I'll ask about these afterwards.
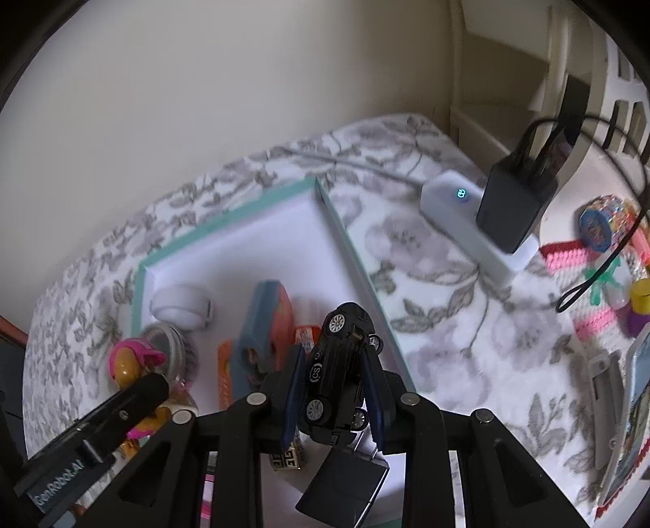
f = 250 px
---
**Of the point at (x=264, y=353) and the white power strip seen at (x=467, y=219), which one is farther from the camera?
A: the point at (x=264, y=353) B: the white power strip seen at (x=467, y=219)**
B

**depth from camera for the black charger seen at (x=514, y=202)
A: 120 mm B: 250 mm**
A

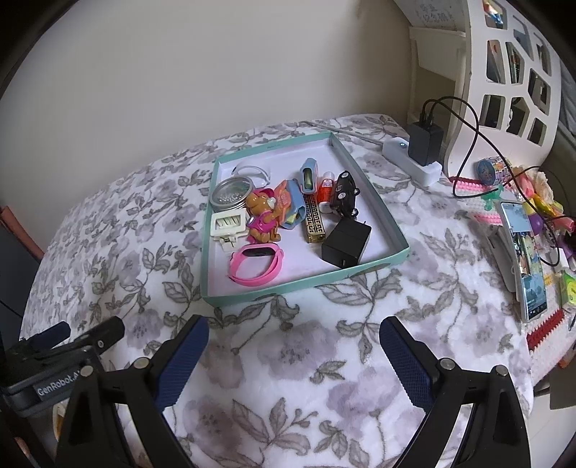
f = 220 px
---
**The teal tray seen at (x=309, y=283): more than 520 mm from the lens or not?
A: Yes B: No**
B

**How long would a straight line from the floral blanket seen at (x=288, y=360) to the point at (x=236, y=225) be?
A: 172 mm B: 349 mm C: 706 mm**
A

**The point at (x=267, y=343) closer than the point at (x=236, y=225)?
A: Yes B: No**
A

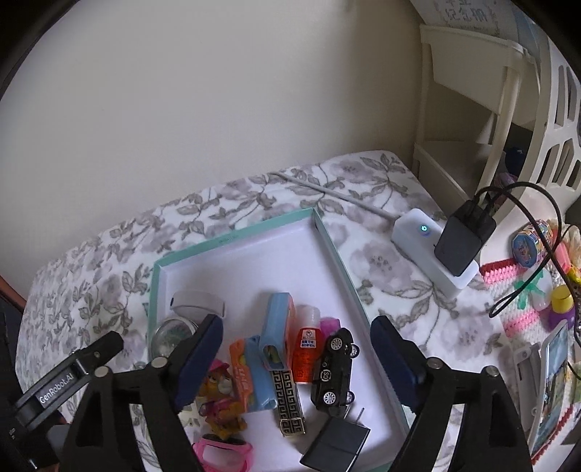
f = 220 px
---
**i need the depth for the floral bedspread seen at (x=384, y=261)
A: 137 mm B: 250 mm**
B

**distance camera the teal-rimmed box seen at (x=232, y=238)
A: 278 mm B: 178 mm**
A

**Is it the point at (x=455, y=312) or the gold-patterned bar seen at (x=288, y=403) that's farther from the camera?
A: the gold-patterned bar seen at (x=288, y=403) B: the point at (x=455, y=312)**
B

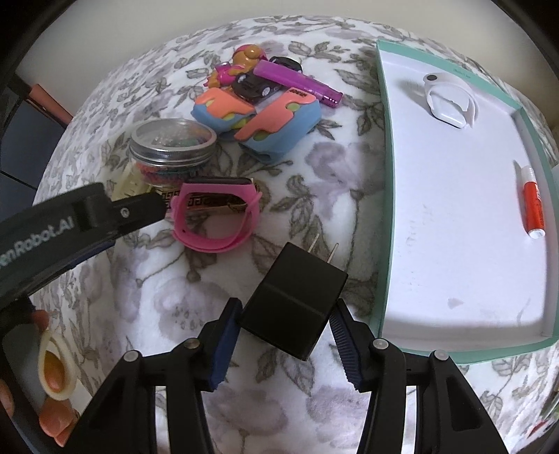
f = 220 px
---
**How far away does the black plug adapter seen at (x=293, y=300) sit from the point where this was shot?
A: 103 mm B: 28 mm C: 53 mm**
A

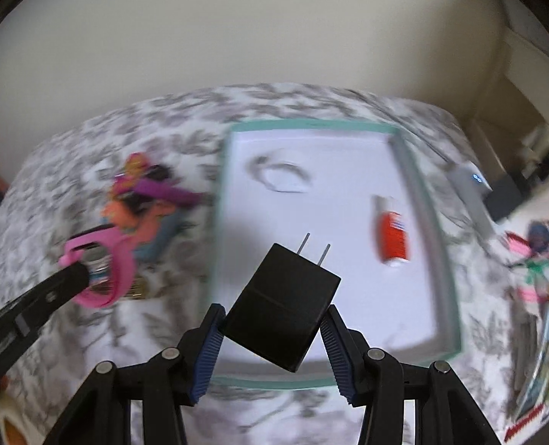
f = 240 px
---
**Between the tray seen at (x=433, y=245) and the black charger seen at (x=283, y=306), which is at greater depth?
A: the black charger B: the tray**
B

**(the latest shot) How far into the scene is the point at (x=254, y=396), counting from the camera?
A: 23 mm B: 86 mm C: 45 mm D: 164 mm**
D

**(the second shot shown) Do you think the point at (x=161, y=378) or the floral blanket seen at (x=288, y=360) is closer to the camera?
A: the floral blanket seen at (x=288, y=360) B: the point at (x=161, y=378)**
B

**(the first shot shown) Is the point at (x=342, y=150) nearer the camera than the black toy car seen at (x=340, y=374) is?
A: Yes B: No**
B

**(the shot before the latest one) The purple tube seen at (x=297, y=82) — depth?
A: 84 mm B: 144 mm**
B

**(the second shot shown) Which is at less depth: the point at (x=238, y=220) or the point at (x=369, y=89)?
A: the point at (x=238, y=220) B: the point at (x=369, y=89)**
A

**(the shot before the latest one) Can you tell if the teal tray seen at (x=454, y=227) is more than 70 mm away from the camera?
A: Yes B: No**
A

